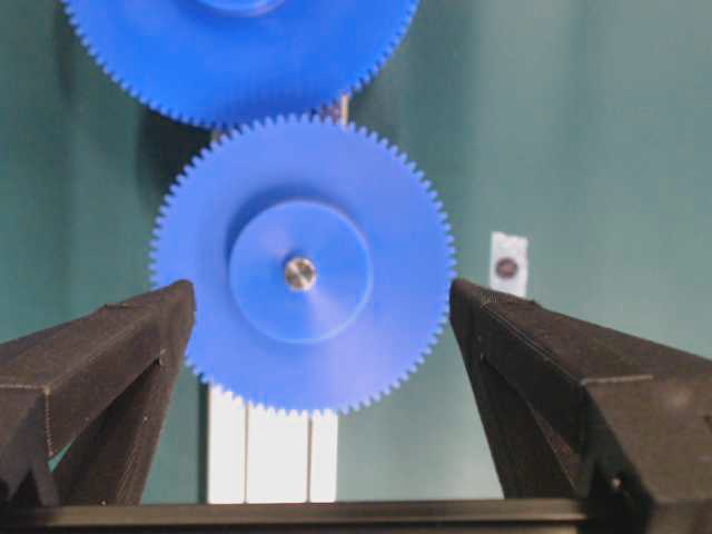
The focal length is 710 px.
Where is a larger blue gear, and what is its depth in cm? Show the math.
Location: (317, 191)
Edges: (278, 407), (326, 122)
Size in pixels = sqrt((326 - 278)^2 + (407 - 122)^2) = 289 px
Real size ≈ 11.6 cm
Distance from the camera = focal length * real size / size in pixels = 710 * 11.6 / 289 = 28.5 cm
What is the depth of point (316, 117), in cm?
27.5
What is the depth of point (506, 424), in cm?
13.4
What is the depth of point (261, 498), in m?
0.355
